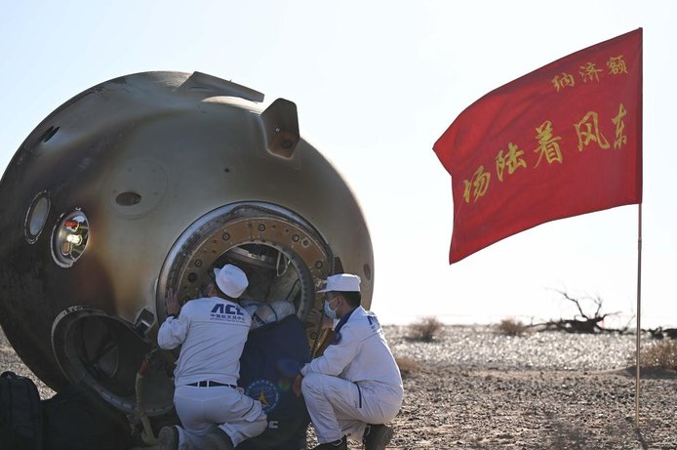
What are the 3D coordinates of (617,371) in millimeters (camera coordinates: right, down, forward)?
(4421, 2323, 16796)

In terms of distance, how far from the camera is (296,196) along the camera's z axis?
25.9 ft

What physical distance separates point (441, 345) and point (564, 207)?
45.4 ft

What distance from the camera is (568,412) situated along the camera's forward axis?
11.1 metres

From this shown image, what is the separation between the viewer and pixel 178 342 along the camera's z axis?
23.9 ft

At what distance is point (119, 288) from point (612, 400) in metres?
6.87

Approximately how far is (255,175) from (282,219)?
15.6 inches

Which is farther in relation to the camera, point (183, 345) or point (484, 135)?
point (484, 135)

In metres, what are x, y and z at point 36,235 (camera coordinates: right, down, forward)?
(-2.24, 0.08, 7.90)

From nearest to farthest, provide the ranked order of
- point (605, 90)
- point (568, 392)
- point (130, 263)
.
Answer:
point (130, 263) < point (605, 90) < point (568, 392)

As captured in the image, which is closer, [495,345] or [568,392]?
[568,392]

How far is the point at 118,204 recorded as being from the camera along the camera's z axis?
748 centimetres

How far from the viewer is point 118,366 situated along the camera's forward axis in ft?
26.8

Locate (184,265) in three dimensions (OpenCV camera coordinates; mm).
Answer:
(-1065, 284, 7375)

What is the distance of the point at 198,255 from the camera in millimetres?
7394

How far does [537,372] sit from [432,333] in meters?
8.46

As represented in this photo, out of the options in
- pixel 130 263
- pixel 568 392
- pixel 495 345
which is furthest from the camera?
pixel 495 345

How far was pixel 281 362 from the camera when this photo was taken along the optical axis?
25.5ft

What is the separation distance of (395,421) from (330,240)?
2858 mm

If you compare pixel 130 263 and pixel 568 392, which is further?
pixel 568 392

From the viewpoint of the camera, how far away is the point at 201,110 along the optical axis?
815 centimetres

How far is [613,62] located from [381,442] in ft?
14.4

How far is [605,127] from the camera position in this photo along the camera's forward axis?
9.89 meters
